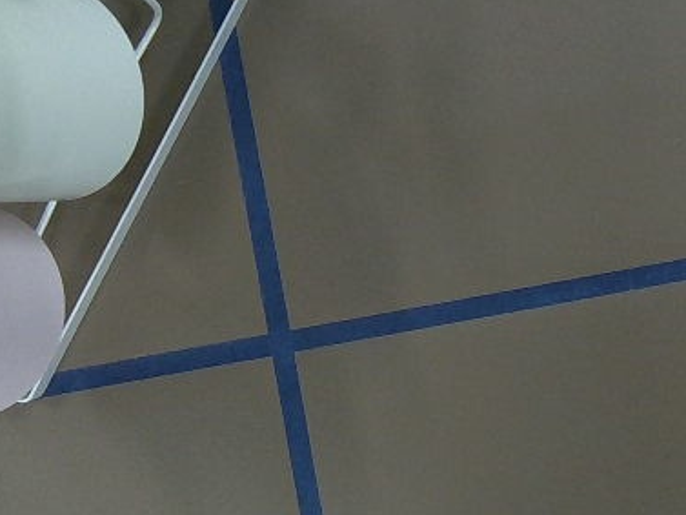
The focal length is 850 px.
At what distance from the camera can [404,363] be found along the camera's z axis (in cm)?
37.4

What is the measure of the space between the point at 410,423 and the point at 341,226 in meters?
0.09

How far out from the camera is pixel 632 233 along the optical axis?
0.37 m

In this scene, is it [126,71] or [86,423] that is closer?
[126,71]

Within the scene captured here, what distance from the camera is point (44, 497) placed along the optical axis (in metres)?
0.37

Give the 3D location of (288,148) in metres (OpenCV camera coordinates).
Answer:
(-0.024, -0.048, 0.377)

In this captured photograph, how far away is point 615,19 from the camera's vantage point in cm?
37.6

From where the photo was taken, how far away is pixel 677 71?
0.38m

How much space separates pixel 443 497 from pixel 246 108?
7.61 inches

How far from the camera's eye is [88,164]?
274 mm

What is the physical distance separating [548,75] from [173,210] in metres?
0.18

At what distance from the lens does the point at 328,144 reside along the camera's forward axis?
0.38 metres

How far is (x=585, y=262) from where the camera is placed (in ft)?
1.23

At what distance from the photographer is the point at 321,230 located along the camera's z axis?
37.6 cm

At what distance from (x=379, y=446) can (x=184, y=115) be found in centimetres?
17.0

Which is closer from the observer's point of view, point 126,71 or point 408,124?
point 126,71

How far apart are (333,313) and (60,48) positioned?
16.7 cm

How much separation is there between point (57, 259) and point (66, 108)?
0.443ft

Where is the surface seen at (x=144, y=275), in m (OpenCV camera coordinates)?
(-0.087, 0.008, 0.376)

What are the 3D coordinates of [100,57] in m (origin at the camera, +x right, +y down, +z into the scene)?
(-0.076, -0.062, 0.270)
